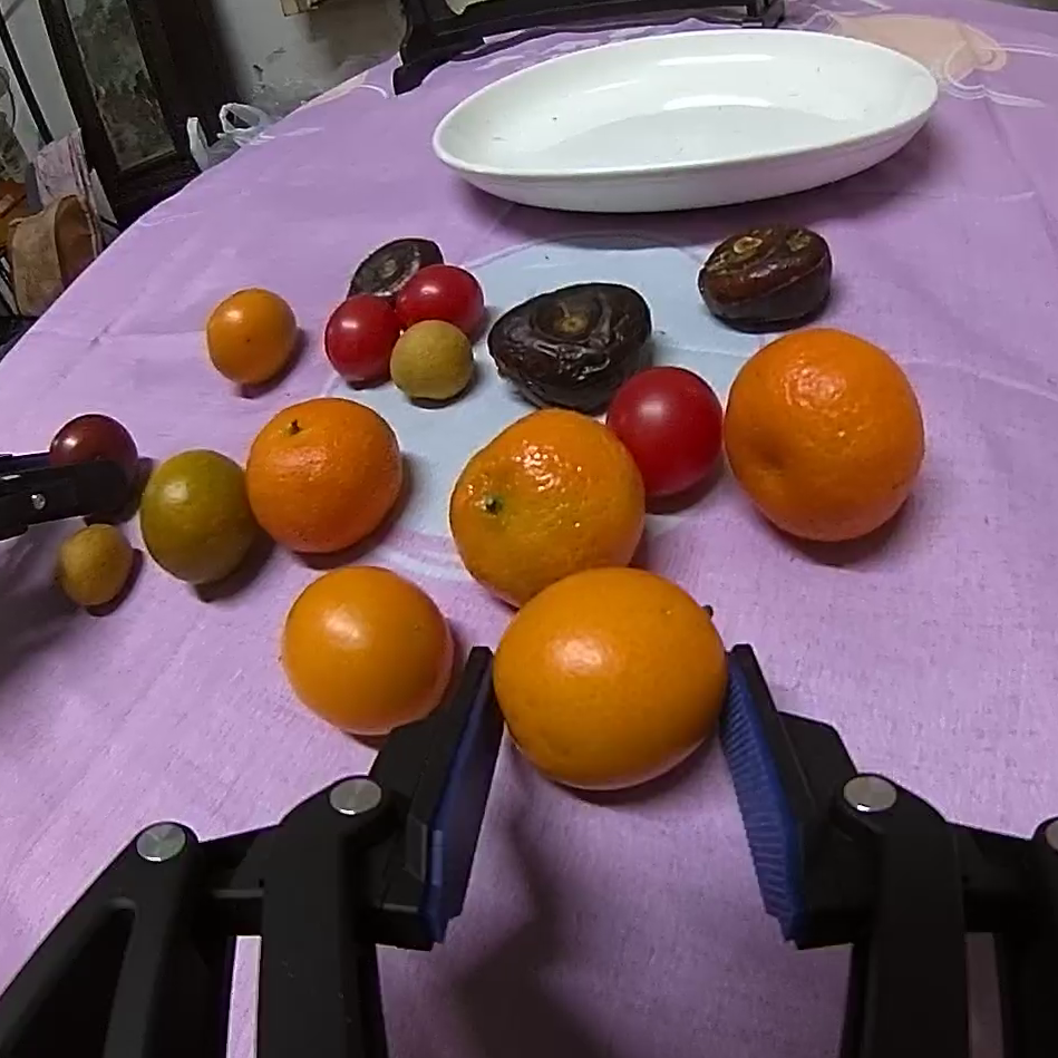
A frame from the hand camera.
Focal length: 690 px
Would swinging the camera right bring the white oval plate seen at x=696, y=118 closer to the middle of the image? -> yes
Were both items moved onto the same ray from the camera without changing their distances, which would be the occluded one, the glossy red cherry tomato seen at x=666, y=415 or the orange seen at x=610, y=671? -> the glossy red cherry tomato
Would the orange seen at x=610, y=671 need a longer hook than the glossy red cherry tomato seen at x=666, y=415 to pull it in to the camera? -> no
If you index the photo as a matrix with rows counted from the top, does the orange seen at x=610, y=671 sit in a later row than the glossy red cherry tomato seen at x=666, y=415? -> yes
